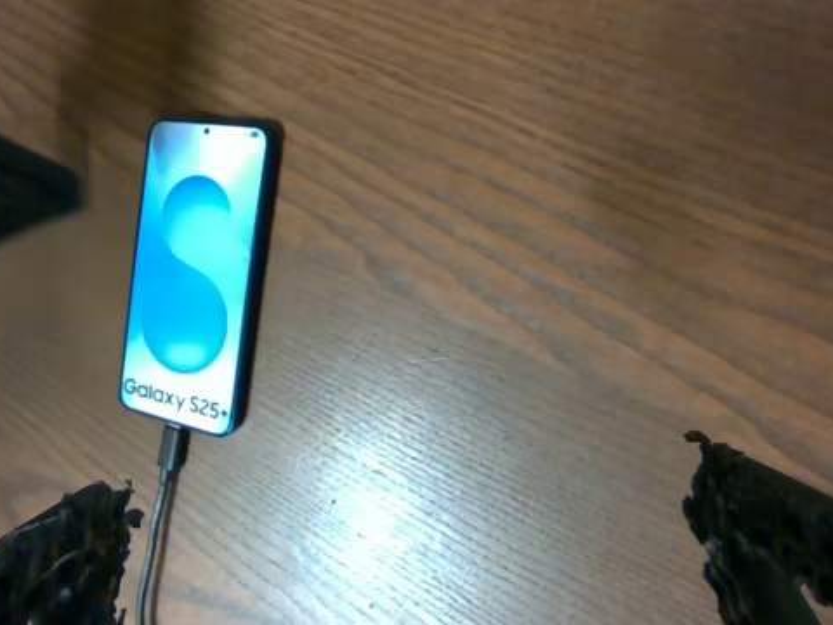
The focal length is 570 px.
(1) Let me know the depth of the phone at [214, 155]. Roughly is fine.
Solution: Roughly 282mm from the viewpoint.
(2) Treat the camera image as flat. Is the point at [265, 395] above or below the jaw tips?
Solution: The point at [265, 395] appears above the jaw tips in the camera image.
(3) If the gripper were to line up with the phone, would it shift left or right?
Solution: From what I can see, left.
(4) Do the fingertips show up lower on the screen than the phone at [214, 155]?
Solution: Yes.
